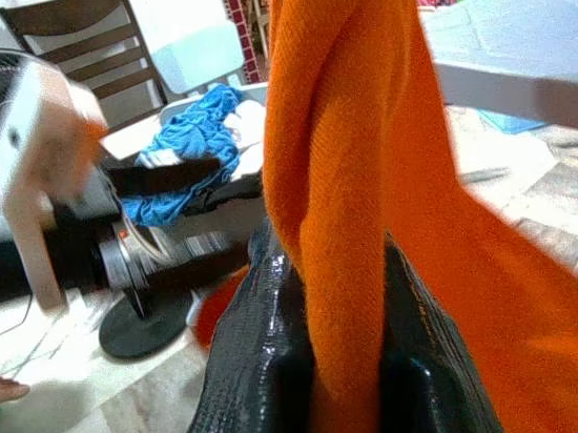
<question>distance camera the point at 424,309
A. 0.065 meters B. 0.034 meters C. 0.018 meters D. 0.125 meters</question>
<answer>A</answer>
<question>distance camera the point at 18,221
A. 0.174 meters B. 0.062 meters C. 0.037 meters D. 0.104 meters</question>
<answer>A</answer>
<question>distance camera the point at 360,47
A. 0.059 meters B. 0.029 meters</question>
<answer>A</answer>
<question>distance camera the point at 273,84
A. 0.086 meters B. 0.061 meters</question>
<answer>B</answer>
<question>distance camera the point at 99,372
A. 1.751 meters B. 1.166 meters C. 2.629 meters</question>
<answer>B</answer>
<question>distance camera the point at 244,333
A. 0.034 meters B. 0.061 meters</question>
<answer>B</answer>
